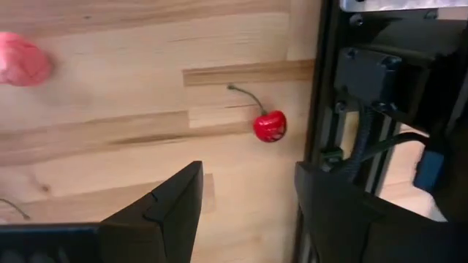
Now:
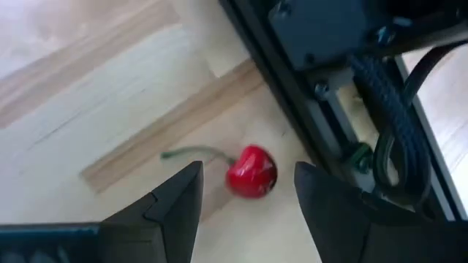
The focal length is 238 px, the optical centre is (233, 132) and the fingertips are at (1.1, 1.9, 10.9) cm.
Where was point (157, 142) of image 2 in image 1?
[230, 77]
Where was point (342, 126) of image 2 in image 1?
[336, 134]
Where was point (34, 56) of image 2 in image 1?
out of view
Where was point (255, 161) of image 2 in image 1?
[276, 122]
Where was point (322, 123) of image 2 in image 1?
[327, 125]
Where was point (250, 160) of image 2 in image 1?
[274, 120]
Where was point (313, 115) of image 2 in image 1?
[324, 117]
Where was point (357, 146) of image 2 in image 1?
[337, 149]
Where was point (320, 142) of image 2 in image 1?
[318, 134]
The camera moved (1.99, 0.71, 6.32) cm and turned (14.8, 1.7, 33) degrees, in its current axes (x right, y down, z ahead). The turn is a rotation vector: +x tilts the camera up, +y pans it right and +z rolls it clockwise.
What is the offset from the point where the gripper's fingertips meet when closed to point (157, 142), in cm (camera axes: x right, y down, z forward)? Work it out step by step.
In image 1: (230, 77)
Lens distortion: small
Corrected for the turn = (230, 77) rotated by (-14.8, -1.7, -33) degrees = (212, 148)
Parallax in x = 212 - 157 = 55 px
Pixels from centre = 212 - 233 = -21 px
Depth = (focal length * move right - pixels from centre * move ahead) / parallax = (238 * 1.99 - (-21) * 6.32) / 55 = (473.62 - (-132.72)) / 55 = 606.34 / 55 = 11.0 cm
Right of the camera = (x - centre x) * depth / focal length = (157 - 233) * 11.0 / 238 = -3.5 cm
Down from the camera = (y - centre y) * depth / focal length = (142 - 132) * 11.0 / 238 = 0.5 cm
Offset = (right, down, depth) - fingertips = (-3.5, 0.5, 11.0) - (1.1, 1.9, 10.9) = (-4.6, -1.4, 0.1) cm
Would the fingertips close on that exact spot? maybe
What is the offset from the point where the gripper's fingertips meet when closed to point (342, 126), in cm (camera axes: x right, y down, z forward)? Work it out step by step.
In image 1: (336, 134)
Lens distortion: small
Corrected for the turn = (336, 134) rotated by (-14.8, -1.7, -33) degrees = (330, 138)
Parallax in x = 330 - 342 = -12 px
Pixels from centre = 330 - 233 = 97 px
Depth = (focal length * move right - pixels from centre * move ahead) / parallax = (238 * 1.99 - 97 * 6.32) / (-12) = (473.62 - 613.04) / (-12) = -139.42 / (-12) = 11.6 cm
Right of the camera = (x - centre x) * depth / focal length = (342 - 233) * 11.6 / 238 = 5.3 cm
Down from the camera = (y - centre y) * depth / focal length = (126 - 132) * 11.6 / 238 = -0.3 cm
Offset = (right, down, depth) - fingertips = (5.3, -0.3, 11.6) - (1.1, 1.9, 10.9) = (4.2, -2.2, 0.7) cm
Would the fingertips close on that exact spot? maybe
